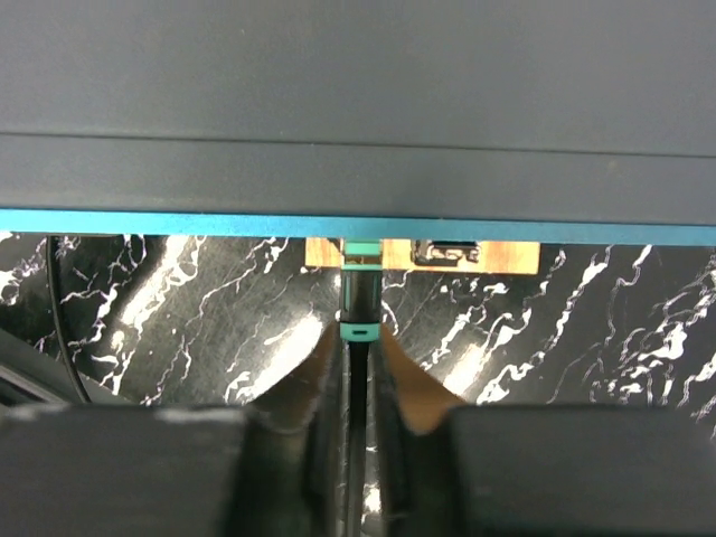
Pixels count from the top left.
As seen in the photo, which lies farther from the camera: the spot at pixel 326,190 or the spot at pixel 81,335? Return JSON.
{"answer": "spot at pixel 81,335"}
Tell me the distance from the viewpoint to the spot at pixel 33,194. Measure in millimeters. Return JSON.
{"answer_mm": 91}
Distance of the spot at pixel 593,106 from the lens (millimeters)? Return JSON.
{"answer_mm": 97}
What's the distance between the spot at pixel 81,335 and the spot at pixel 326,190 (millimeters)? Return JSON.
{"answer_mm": 401}
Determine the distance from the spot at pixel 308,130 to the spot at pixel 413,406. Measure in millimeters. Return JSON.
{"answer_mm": 60}
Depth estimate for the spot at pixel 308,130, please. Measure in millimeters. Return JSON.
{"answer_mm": 94}
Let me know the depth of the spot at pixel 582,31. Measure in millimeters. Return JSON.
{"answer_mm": 95}
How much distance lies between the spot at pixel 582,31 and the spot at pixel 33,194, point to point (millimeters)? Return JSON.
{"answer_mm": 123}
